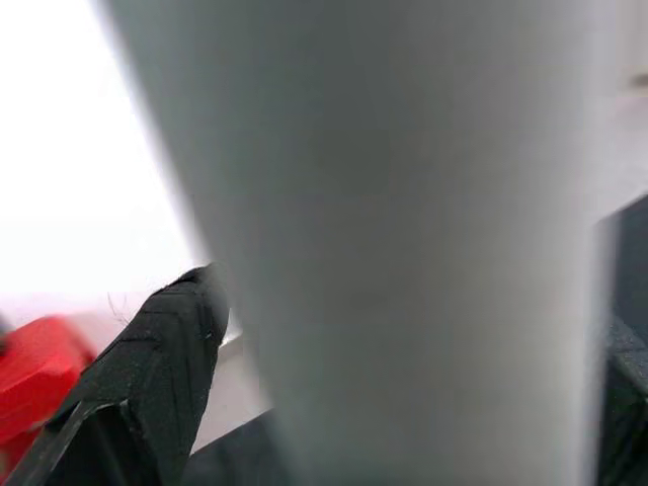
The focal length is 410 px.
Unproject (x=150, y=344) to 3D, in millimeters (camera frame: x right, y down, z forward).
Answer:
(-28, 18, 66)

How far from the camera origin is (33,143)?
2.532 ft

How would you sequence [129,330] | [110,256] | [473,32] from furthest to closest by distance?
[110,256], [129,330], [473,32]

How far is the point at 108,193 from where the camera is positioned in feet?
2.563

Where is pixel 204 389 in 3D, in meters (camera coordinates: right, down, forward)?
(-0.023, 0.030, 0.079)

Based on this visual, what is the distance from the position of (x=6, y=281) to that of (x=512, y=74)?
3.341 ft

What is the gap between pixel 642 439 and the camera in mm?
64

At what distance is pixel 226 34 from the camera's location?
0.043m

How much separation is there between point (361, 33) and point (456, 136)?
0.041 ft

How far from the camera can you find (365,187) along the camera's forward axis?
0.040m

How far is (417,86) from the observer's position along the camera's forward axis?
3.6 centimetres

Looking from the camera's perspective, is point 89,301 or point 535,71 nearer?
point 535,71

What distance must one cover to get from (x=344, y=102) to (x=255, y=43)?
1.1 centimetres

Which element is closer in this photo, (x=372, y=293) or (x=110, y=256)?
(x=372, y=293)

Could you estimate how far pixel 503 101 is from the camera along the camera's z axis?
0.125 ft

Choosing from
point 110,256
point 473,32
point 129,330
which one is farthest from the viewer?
point 110,256

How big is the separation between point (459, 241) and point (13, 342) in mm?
1040

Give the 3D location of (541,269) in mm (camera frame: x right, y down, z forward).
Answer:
(25, 4, 46)

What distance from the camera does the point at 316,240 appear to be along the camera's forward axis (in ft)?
0.146

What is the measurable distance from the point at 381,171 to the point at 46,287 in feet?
3.148

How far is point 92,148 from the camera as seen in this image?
30.11 inches

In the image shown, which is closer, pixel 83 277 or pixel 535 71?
pixel 535 71
